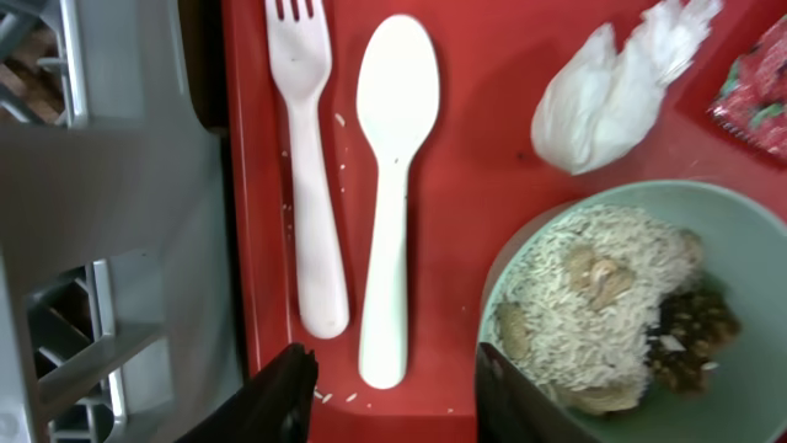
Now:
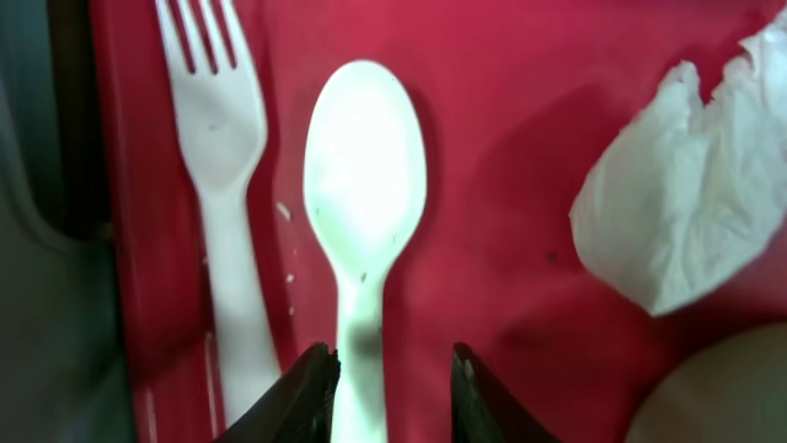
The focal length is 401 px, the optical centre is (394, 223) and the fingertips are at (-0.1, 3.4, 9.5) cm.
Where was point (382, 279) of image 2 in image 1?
[408, 164]
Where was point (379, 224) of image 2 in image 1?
[406, 128]
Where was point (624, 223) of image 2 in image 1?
[558, 118]
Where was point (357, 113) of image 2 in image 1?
[397, 52]
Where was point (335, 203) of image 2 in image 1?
[378, 113]
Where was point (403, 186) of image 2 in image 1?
[425, 103]
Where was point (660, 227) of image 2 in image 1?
[577, 117]
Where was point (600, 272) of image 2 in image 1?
[546, 154]
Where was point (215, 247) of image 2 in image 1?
[295, 142]
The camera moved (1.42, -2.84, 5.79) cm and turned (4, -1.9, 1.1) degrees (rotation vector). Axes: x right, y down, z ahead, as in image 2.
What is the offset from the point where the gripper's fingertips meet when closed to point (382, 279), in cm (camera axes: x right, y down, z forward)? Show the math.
Same point in image 1: (408, 164)
Lens distortion: small
With the camera's turn undone = (408, 164) rotated by (-4, 1.9, -1.1) degrees = (420, 192)
Disparity in y = 192 - 279 = -87 px
Pixels from centre = 192 - 223 = -31 px
Depth = (focal length * move down - pixels from centre * move ahead) / disparity = (401 * (-2.84) - (-31) * 5.79) / (-87) = (-1138.84 - (-179.49)) / (-87) = -959.35 / (-87) = 11.0 cm
Right of the camera = (x - centre x) * depth / focal length = (382 - 394) * 11.0 / 401 = -0.3 cm
Down from the camera = (y - centre y) * depth / focal length = (279 - 223) * 11.0 / 401 = 1.5 cm
Offset = (right, down, depth) - fingertips = (-0.3, 1.5, 11.0) - (-0.1, 3.4, 9.5) = (-0.2, -1.9, 1.5) cm
Between the fingers? no
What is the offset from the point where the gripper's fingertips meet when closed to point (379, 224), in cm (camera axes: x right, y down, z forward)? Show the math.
Same point in image 1: (406, 128)
Lens distortion: small
With the camera's turn undone = (406, 128) rotated by (-4, 1.9, -1.1) degrees = (418, 157)
Disparity in y = 157 - 224 = -67 px
Pixels from centre = 157 - 223 = -66 px
Depth = (focal length * move down - pixels from centre * move ahead) / disparity = (401 * (-2.84) - (-66) * 5.79) / (-67) = (-1138.84 - (-382.14)) / (-67) = -756.7 / (-67) = 11.3 cm
Right of the camera = (x - centre x) * depth / focal length = (379 - 394) * 11.3 / 401 = -0.4 cm
Down from the camera = (y - centre y) * depth / focal length = (224 - 223) * 11.3 / 401 = 0.0 cm
Offset = (right, down, depth) - fingertips = (-0.4, 0.0, 11.3) - (-0.1, 3.4, 9.5) = (-0.3, -3.4, 1.8) cm
Between the fingers? no
